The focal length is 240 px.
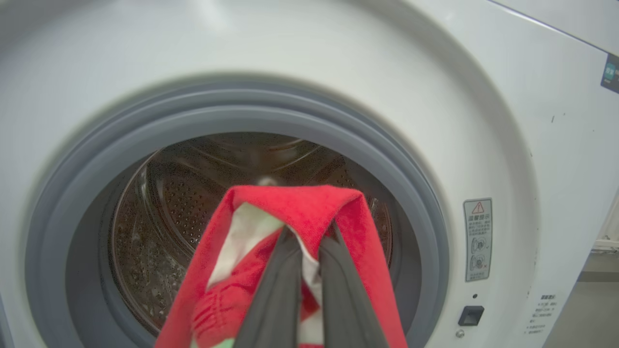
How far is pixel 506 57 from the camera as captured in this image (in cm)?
14.8

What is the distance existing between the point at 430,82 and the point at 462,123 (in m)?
0.042

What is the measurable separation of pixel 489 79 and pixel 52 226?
12.37 inches

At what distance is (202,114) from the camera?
14.7 centimetres

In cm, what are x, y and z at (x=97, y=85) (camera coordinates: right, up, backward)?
(-12.8, 6.3, -13.8)

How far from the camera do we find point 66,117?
141 mm

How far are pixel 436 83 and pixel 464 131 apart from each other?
0.044m

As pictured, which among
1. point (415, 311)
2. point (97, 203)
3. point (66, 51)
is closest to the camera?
point (66, 51)

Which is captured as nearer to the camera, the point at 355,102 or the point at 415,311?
the point at 355,102

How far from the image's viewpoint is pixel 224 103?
0.151m

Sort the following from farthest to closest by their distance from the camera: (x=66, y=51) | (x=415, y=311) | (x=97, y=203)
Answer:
(x=415, y=311), (x=97, y=203), (x=66, y=51)

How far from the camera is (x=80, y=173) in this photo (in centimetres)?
15.0

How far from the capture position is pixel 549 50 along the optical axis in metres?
0.150

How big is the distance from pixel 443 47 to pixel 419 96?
0.107 feet

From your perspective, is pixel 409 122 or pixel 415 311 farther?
pixel 415 311

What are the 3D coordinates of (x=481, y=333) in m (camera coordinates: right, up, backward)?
(0.182, -0.151, -0.239)

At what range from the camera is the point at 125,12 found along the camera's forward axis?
12.9cm

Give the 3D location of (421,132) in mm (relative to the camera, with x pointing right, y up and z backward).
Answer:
(84, 42, -174)

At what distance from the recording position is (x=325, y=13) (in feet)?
0.464

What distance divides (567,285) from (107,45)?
1.372ft

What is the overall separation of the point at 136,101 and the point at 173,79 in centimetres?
2.7

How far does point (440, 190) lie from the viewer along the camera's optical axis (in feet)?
0.625
